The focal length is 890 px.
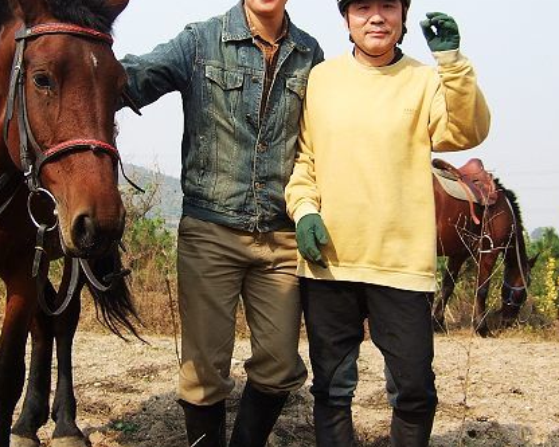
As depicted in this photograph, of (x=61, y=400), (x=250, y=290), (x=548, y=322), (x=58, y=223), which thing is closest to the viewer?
(x=58, y=223)

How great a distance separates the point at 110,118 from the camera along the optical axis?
3404 mm

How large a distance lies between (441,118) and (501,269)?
722cm

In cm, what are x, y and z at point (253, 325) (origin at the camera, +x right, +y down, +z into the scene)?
(-12, 45, 393)

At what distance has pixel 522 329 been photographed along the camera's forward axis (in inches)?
388

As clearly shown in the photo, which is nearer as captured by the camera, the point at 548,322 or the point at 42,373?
the point at 42,373

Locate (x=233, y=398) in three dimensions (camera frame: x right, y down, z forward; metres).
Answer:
(-0.31, 1.13, 5.81)

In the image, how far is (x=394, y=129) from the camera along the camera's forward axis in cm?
348

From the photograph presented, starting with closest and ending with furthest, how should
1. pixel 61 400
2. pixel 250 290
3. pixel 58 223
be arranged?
pixel 58 223 < pixel 250 290 < pixel 61 400

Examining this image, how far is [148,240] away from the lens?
11309 mm

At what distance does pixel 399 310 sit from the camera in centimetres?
351

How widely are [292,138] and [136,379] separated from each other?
3.16 m

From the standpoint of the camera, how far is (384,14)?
139 inches

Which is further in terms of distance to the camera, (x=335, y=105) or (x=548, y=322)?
(x=548, y=322)

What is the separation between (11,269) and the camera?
3.96m

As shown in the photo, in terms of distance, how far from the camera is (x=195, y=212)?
3.86 metres

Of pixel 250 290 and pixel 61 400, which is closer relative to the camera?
pixel 250 290

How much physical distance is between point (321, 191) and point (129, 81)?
3.18 feet

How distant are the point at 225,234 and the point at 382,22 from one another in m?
1.10

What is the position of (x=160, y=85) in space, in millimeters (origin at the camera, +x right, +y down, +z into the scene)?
(-528, -616, 3883)

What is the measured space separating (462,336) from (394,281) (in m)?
6.09

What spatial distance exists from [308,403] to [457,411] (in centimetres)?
95

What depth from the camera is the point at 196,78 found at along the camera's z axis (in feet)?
12.6
